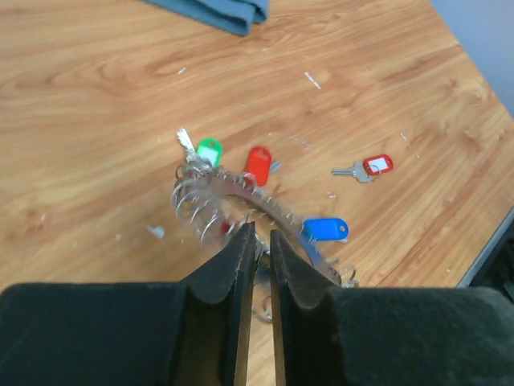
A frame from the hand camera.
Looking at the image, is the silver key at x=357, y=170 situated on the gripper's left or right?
Right.
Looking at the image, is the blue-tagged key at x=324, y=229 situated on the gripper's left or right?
Right.
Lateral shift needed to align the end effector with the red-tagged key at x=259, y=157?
4 millimeters to the left.
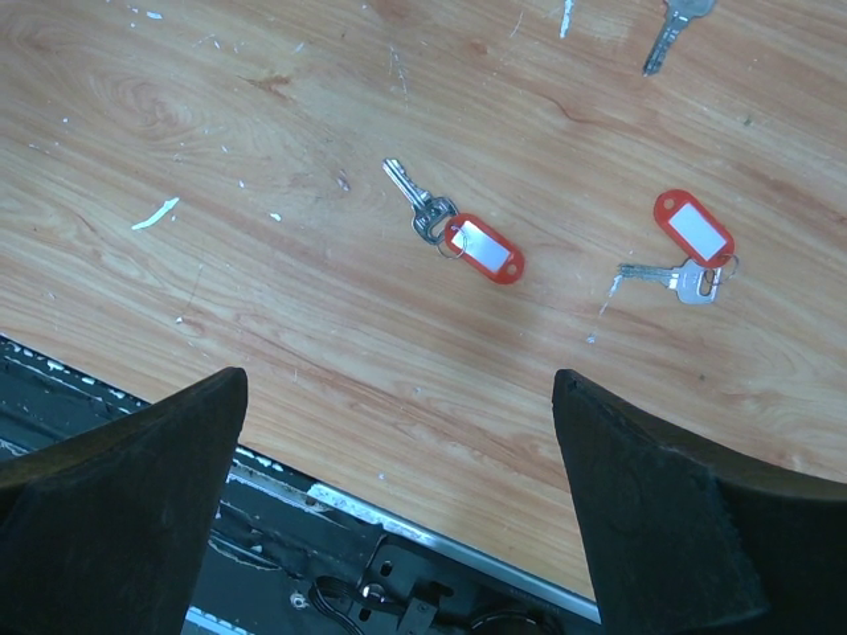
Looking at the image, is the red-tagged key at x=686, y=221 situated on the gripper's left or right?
Right.
